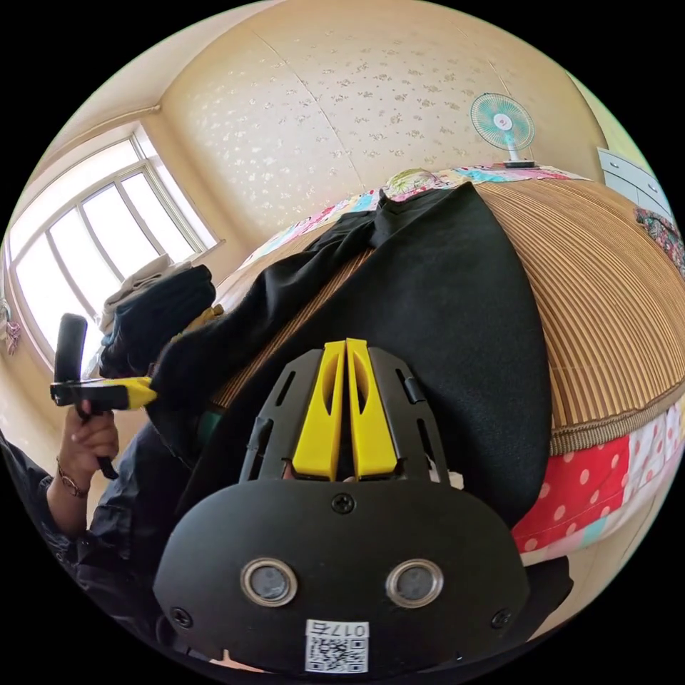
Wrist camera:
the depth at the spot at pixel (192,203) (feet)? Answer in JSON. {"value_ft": 4.3}
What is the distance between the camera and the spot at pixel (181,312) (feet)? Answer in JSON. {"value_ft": 1.4}
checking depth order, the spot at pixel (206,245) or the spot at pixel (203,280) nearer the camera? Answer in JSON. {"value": "spot at pixel (203,280)"}
